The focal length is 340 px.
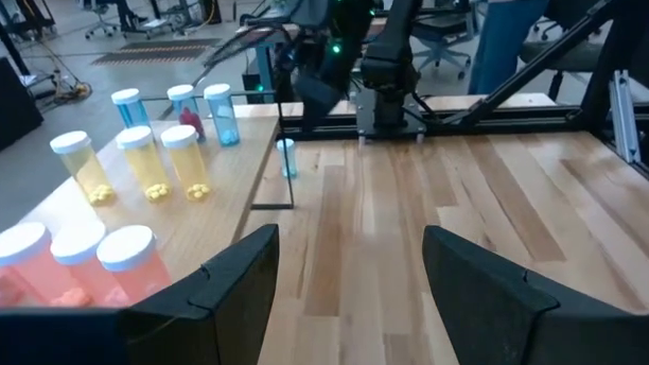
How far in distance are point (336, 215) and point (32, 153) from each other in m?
2.850

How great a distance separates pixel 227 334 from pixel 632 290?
459mm

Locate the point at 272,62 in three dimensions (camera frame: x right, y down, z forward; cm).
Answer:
(-25.9, -59.3, 169.2)

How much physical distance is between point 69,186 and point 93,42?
5882 millimetres

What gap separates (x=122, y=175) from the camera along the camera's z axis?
33.7 cm

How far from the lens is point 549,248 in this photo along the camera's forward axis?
1.340 ft

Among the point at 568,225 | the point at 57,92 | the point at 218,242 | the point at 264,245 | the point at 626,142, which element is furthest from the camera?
the point at 57,92

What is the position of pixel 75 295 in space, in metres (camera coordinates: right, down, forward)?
(-0.155, 0.070, 0.212)

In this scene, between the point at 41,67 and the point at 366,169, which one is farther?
the point at 41,67

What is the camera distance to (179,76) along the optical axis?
3.516m

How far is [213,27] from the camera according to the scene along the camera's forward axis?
5.191 metres

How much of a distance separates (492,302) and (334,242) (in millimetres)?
377

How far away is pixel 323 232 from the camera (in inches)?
18.14

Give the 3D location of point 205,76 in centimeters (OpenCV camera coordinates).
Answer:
(-119.6, -105.8, 344.0)

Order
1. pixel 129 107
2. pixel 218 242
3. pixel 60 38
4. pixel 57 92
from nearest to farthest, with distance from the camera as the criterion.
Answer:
pixel 218 242
pixel 129 107
pixel 57 92
pixel 60 38

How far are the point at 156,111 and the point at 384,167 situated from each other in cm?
282.3

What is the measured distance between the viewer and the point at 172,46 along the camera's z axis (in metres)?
4.550

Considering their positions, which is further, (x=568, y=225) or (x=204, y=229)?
(x=568, y=225)

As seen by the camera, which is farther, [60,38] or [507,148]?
[60,38]

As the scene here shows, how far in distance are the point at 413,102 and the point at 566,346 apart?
67.3 cm

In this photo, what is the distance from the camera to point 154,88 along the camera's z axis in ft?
10.837

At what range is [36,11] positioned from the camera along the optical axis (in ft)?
15.330

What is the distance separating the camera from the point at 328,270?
408mm
